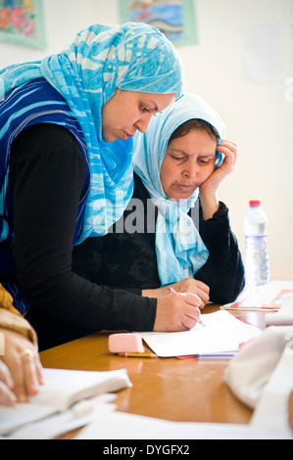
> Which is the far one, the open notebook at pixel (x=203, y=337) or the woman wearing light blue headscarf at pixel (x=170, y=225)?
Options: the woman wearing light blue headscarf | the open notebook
the woman wearing light blue headscarf
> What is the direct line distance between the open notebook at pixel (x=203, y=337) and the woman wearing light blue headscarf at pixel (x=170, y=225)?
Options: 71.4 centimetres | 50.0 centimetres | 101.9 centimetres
50.0 centimetres
